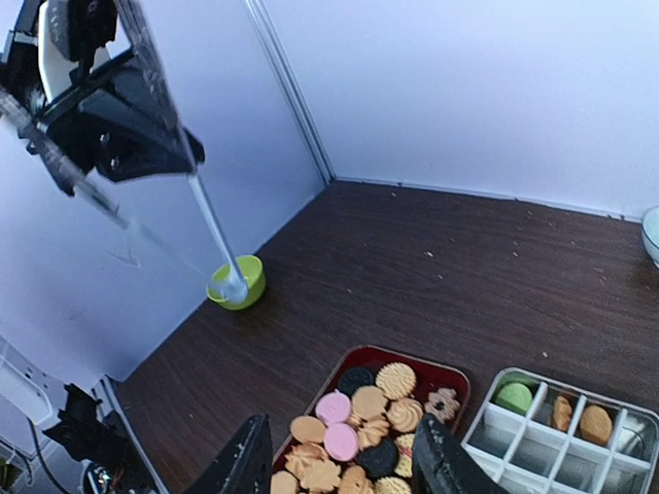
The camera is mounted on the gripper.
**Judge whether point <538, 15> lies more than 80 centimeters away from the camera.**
No

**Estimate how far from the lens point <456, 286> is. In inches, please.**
18.9 inches

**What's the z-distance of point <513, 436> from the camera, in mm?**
274 millimeters

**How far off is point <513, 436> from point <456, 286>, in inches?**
9.6 inches

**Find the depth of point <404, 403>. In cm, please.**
35.6 centimeters

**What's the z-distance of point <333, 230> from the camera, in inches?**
27.7 inches

